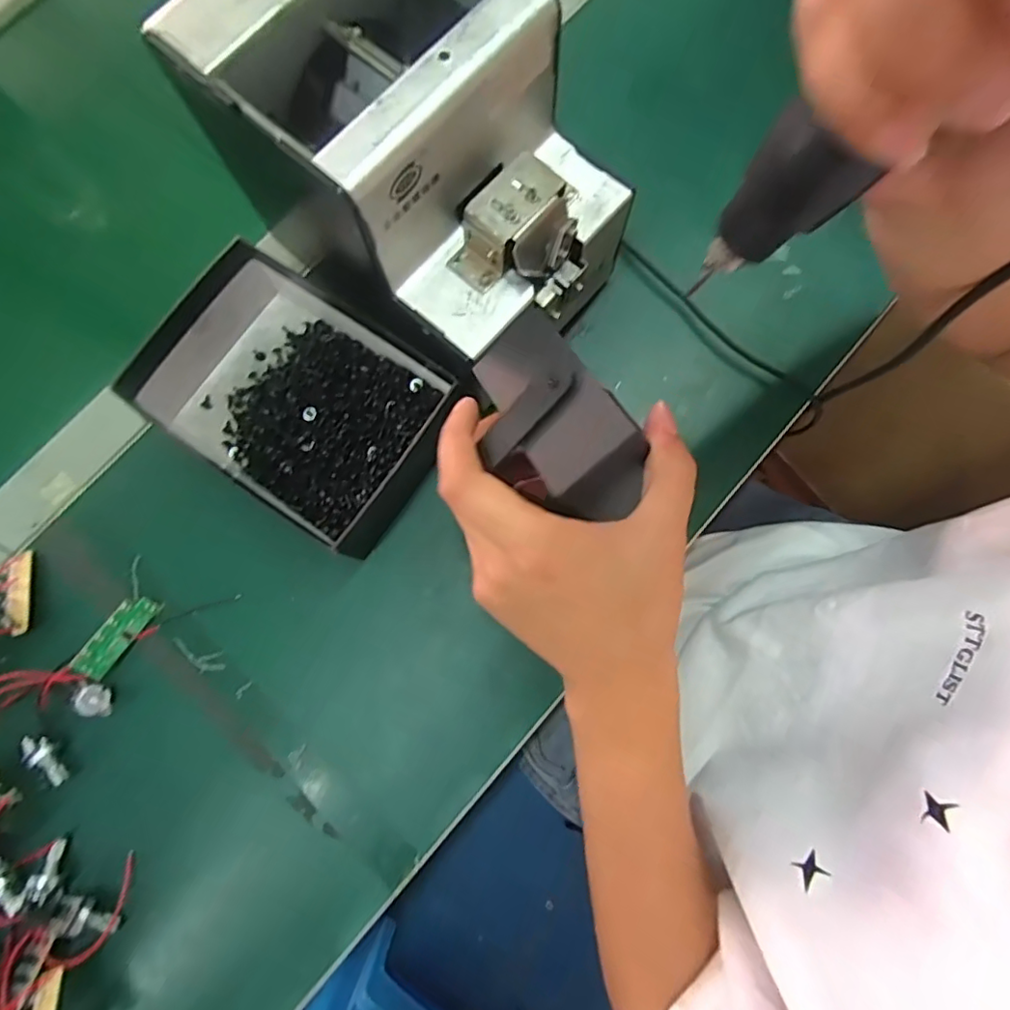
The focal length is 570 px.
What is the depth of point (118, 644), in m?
0.322
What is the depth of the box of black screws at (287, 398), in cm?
33.4
